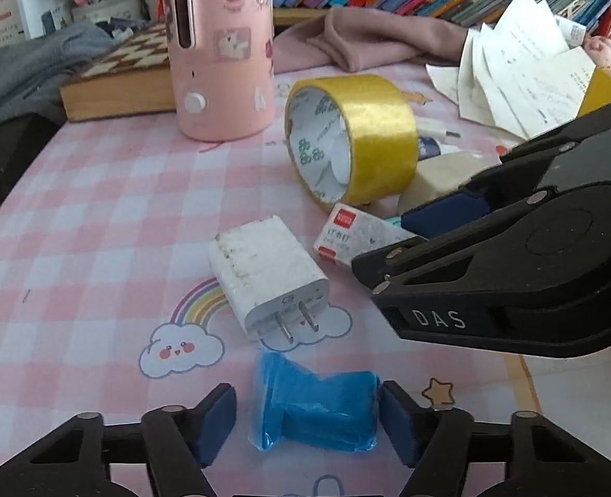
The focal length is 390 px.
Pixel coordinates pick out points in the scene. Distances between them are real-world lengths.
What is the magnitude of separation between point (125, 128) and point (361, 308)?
0.929 feet

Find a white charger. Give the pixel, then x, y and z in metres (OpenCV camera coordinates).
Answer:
[268, 273], at (-0.017, 0.011, 0.176)

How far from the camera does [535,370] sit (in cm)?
16.8

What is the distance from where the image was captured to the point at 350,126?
7.30 inches

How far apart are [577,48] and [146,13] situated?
2.463 ft

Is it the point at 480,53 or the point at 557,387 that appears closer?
the point at 557,387

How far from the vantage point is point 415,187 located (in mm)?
217

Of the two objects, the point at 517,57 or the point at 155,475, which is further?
the point at 517,57

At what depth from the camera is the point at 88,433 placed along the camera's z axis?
7.6 cm

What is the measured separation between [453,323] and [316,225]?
0.498 feet

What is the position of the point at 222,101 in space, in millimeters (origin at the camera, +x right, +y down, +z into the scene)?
(-63, -114, 280)

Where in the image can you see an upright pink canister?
(219, 35)

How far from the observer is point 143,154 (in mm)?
297

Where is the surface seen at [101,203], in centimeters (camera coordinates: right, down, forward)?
(-14.7, -3.6, 25.4)

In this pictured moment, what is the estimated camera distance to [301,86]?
218 millimetres

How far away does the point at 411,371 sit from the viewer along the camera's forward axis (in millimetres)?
169

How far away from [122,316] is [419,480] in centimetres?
17.3

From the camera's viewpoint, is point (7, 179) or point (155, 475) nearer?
point (155, 475)

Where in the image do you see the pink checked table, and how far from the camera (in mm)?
[99, 208], 250 mm

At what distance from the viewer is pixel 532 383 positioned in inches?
6.42
